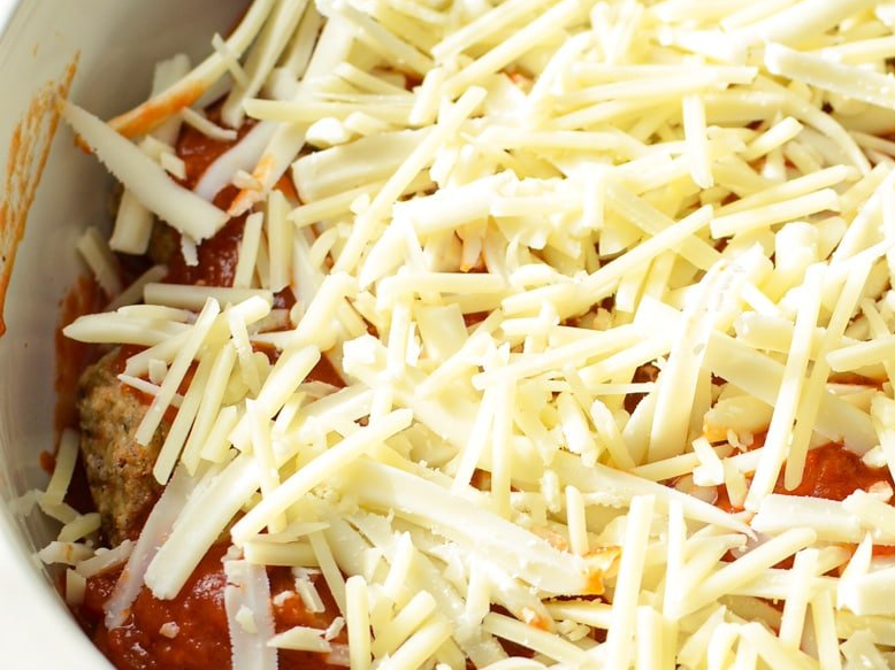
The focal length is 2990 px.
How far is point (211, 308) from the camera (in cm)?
45.1
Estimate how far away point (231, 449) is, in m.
0.442
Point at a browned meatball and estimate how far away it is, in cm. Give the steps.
Position in the image: (114, 449)
Opposite edges: (102, 359), (127, 537)
Apparent span = √((127 - 102)² + (537 - 359)²) = 180 px
Actual span ≈ 2.7 cm
Depth = focal length · actual span / apparent span = 2990 · 2.7 / 180 = 44.9 cm
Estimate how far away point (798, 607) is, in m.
0.420
